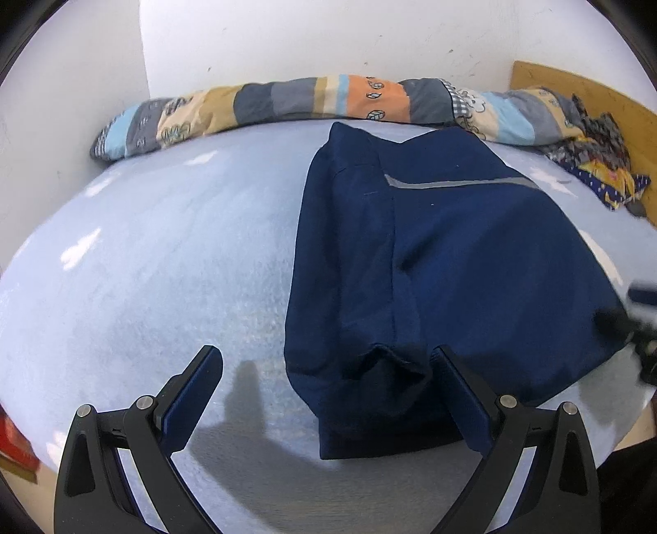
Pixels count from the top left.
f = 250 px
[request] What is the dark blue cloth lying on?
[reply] a light blue sheet with white shapes
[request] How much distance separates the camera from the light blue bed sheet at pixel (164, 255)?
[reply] about 20.9 centimeters
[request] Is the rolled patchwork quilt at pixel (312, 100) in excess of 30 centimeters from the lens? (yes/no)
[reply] yes
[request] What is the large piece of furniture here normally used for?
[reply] sleeping
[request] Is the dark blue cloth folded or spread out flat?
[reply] It is loosely folded, with some creases.
